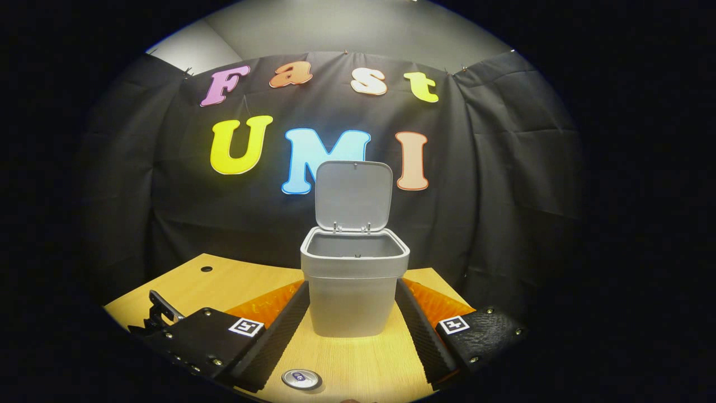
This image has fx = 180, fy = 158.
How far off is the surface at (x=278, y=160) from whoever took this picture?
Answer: Roughly 63.8 cm
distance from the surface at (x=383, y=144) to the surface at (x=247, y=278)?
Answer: Roughly 80.9 cm
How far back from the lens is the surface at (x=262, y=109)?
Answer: Roughly 59.6 cm
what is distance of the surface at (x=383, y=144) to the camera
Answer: Roughly 70.4 cm
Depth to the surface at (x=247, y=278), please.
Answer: Roughly 51.5 cm
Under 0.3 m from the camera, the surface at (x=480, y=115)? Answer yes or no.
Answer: No
